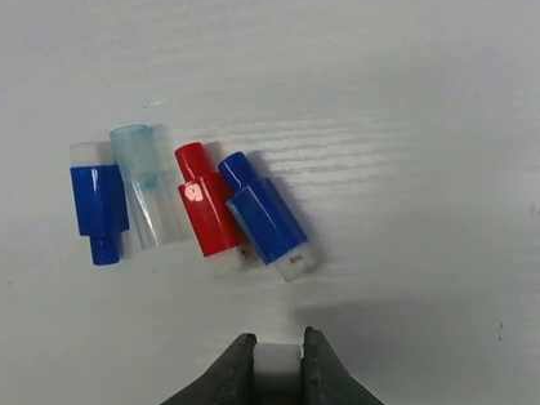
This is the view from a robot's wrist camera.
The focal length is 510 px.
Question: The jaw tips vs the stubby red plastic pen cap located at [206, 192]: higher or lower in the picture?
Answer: Lower.

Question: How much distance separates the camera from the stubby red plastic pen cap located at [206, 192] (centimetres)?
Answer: 15.3 centimeters.

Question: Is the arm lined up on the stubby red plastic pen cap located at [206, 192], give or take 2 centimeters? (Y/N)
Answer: N.

